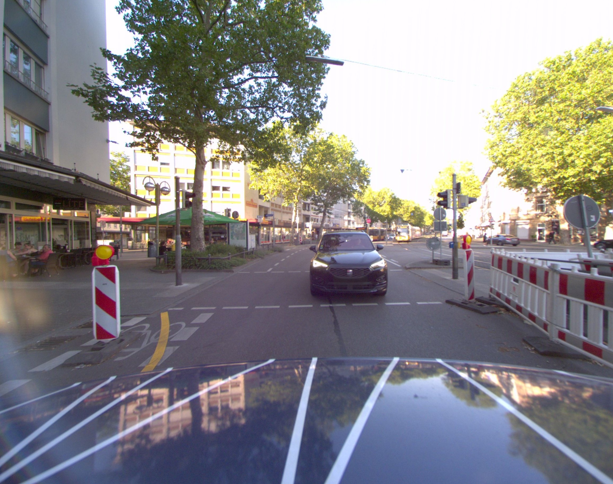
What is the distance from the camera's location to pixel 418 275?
8.76m

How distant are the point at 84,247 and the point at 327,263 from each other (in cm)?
1675

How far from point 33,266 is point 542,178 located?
4322 cm

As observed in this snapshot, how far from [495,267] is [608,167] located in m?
31.6

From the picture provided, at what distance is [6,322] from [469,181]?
2347 inches

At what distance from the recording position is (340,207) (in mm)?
73736

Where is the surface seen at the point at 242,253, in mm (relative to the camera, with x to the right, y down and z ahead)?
(-3806, 695, 14518)

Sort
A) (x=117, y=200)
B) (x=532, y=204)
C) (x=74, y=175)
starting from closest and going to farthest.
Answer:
(x=74, y=175)
(x=117, y=200)
(x=532, y=204)

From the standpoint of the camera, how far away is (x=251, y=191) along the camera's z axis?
34.3 meters

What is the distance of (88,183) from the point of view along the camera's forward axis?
9.15 m

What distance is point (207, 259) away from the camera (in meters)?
10.2

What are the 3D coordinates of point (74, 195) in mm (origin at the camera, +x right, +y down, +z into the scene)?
(-11008, -2233, 11827)

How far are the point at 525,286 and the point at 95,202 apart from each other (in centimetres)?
1906

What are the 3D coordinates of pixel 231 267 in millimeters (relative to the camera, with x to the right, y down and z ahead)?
(-3246, 1099, 10622)

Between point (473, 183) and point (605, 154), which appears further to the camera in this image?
point (473, 183)

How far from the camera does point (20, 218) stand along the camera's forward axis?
405 inches

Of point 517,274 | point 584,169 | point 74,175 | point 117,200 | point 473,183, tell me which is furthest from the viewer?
point 473,183

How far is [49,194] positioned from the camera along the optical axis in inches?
452

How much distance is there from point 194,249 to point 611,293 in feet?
41.5

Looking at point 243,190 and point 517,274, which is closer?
point 517,274

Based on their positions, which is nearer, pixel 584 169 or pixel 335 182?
pixel 584 169

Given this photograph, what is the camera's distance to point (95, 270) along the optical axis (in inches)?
458

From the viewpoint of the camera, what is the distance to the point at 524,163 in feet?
82.7
